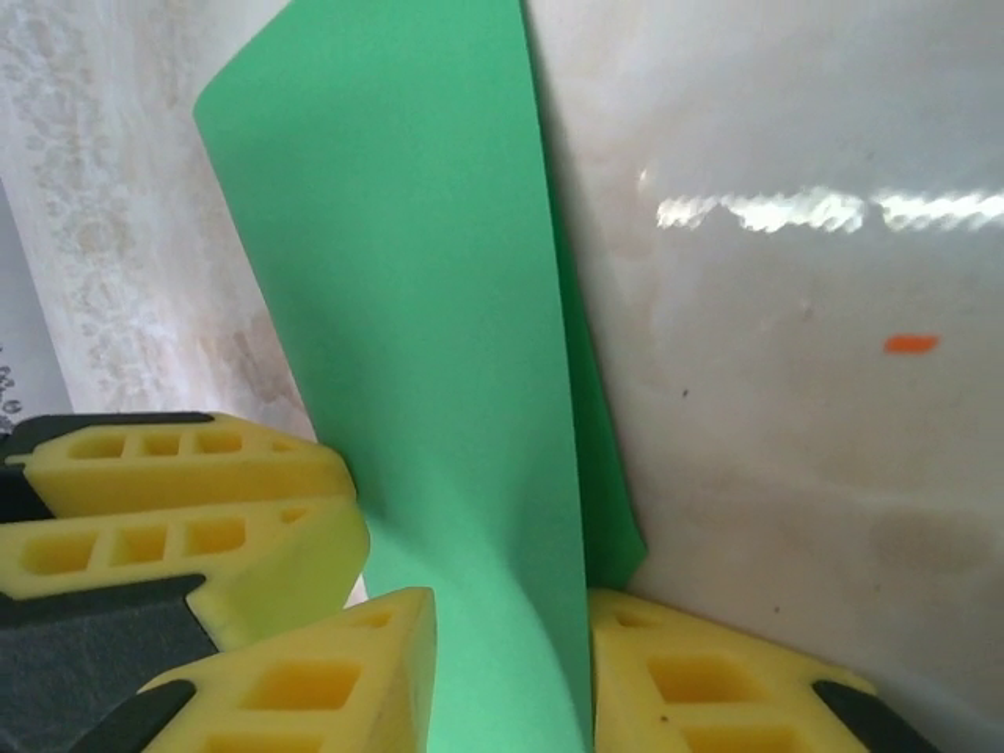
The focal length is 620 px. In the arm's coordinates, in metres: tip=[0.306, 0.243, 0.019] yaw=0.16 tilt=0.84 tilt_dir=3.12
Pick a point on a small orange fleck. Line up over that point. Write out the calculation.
Small orange fleck: pixel (901, 344)
Going straight down, the gripper lands at: (545, 592)
Error right in the image ~ 0.042 m
Error up in the image ~ 0.049 m
Image right, in the arm's axes = (cos(yaw), sin(yaw)) = (cos(0.16), sin(0.16)) = (0.987, 0.159)
Image up, in the arm's axes = (-sin(yaw), cos(yaw)) = (-0.159, 0.987)
Move = error right * image right + error up * image up = 0.042 * (0.987, 0.159) + 0.049 * (-0.159, 0.987) = (0.034, 0.055) m
Target = tip + move = (0.306, 0.243) + (0.034, 0.055) = (0.340, 0.298) m
Length of the move = sqrt(0.034**2 + 0.055**2) = 0.065 m
Already lined up (within 0.02 m)? 0.065 >= 0.02, so no
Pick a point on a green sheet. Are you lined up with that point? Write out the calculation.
Green sheet: pixel (371, 132)
Going straight down, the gripper lands at: (545, 592)
Error right in the image ~ -0.038 m
Error up in the image ~ 0.070 m
Image right, in the arm's axes = (cos(yaw), sin(yaw)) = (cos(0.16), sin(0.16)) = (0.987, 0.159)
Image up, in the arm's axes = (-sin(yaw), cos(yaw)) = (-0.159, 0.987)
Move = error right * image right + error up * image up = -0.038 * (0.987, 0.159) + 0.070 * (-0.159, 0.987) = (-0.049, 0.063) m
Target = tip + move = (0.306, 0.243) + (-0.049, 0.063) = (0.257, 0.306) m
Length of the move = sqrt((-0.049)**2 + 0.063**2) = 0.080 m
Lined up (within 0.02 m)? 0.080 >= 0.02, so no
